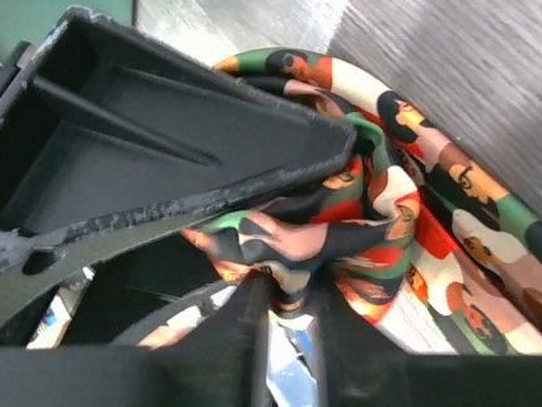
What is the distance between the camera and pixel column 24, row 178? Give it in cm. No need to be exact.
13

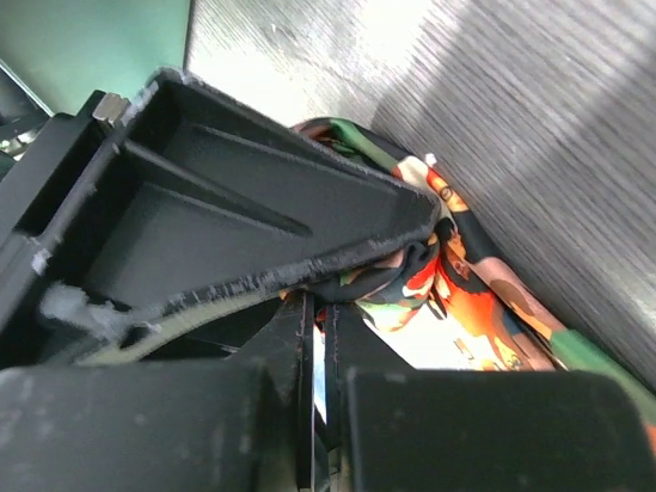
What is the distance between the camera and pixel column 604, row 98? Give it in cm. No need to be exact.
7

